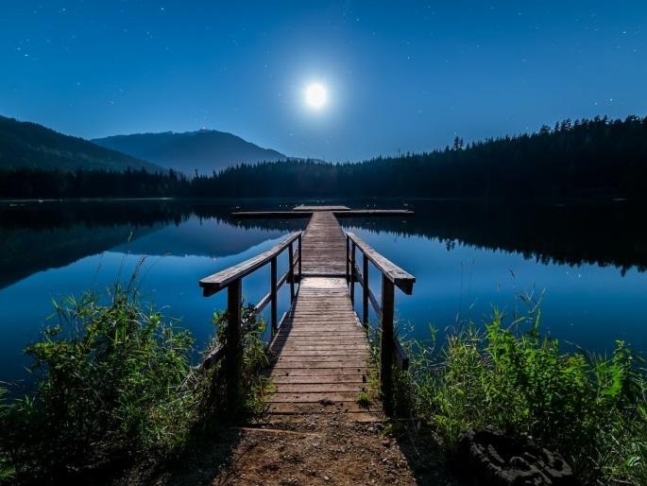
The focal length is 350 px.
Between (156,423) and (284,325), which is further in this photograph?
(284,325)

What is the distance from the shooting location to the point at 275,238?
34.0 m

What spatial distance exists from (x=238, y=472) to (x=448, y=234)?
31.8 m

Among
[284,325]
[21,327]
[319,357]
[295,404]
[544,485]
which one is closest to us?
[544,485]

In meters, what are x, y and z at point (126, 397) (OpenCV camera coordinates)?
(-1.67, 1.30, 2.93)

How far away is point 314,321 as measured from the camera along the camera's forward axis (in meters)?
6.66

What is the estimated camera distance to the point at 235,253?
97.0ft

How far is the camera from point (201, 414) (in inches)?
128

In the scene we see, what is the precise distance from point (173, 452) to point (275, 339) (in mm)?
2835

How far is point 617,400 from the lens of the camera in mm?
3012

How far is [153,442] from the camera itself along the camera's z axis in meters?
2.96

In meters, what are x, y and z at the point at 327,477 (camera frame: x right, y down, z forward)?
(0.03, 1.82, 2.76)

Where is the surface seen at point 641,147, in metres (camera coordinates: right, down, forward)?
(63.39, -18.90, 73.10)

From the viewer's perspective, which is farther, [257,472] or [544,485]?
[257,472]

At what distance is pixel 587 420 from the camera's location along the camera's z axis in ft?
9.76

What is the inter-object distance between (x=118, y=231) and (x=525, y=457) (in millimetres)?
40619

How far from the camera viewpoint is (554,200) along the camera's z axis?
3213 inches

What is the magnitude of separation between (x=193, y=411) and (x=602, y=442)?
3.51 metres

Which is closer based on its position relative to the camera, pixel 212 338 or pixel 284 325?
pixel 212 338

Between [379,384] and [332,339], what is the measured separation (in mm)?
1787

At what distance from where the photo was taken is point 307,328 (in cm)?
627

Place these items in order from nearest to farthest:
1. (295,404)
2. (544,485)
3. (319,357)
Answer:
1. (544,485)
2. (295,404)
3. (319,357)

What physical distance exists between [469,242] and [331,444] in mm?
27202
